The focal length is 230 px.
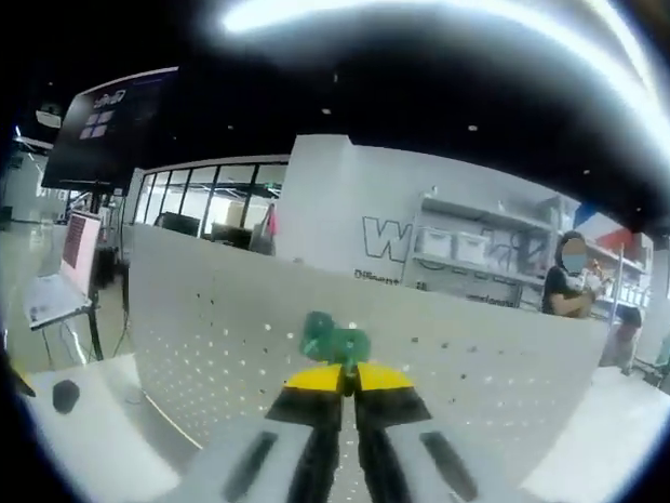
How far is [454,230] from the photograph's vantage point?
2.359m

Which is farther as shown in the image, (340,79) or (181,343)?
(340,79)

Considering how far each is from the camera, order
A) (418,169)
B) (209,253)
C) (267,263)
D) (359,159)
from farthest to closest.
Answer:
(359,159) → (418,169) → (209,253) → (267,263)

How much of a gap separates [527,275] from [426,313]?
2994 millimetres

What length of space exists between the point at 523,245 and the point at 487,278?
0.735m

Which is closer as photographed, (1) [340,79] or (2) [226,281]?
(2) [226,281]

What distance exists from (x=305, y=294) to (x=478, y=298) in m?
2.663

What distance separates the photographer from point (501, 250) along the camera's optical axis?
225.7 centimetres

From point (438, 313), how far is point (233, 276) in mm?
188

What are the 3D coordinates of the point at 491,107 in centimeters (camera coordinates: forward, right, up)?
(147.1, 146.1, 139.6)

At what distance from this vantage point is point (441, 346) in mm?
154

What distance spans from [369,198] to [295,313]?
2.656 meters

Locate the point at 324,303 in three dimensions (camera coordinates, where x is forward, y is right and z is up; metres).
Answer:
(0.182, -0.008, -0.042)

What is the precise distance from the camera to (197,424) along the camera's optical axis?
0.233 metres

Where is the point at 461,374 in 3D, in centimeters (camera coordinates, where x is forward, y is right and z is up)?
(14.7, 10.3, -10.1)

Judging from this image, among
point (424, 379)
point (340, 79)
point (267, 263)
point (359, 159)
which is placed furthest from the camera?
point (359, 159)

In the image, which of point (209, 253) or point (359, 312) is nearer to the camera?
point (359, 312)

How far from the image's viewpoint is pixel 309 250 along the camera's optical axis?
106.57 inches

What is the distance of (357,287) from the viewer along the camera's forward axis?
0.576 feet

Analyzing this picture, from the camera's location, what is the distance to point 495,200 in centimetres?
222.1

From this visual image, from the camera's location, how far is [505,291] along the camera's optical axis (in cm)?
210.9

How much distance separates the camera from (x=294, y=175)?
2.830m

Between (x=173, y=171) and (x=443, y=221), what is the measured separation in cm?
620.3
